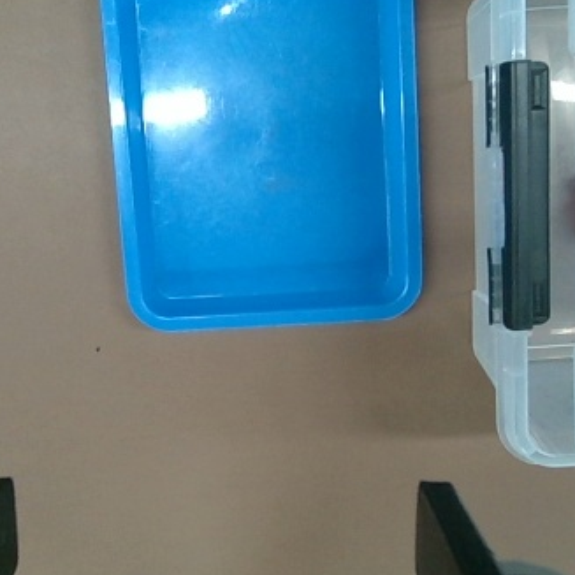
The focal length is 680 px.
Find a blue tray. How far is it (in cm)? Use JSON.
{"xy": [259, 53], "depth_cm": 60.8}
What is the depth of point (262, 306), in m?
0.627
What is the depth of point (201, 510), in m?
0.676
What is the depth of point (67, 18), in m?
0.608
